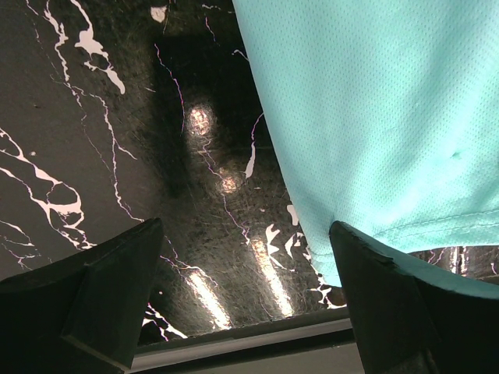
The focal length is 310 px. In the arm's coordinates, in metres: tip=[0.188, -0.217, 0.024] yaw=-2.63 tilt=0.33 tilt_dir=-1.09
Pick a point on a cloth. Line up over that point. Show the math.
Cloth: at (378, 89)
Going straight down, the gripper lands at: (246, 209)
Offset right in the image ~ 0.054 m
Offset up in the image ~ 0.065 m
Image right, in the arm's axes = (cos(yaw), sin(yaw)) = (cos(-2.63), sin(-2.63)) = (-0.872, -0.490)
Image up, in the arm's axes = (-sin(yaw), cos(yaw)) = (0.490, -0.872)
Move = offset right * image right + offset up * image up = 0.054 * (-0.872, -0.490) + 0.065 * (0.490, -0.872) = (-0.015, -0.083) m
Target = tip + move = (0.188, -0.217) + (-0.015, -0.083) = (0.173, -0.300) m
Distance to move = sqrt((-0.015)**2 + (-0.083)**2) = 0.084 m
Lined up before moving (within 0.02 m)? 0.084 >= 0.02, so no
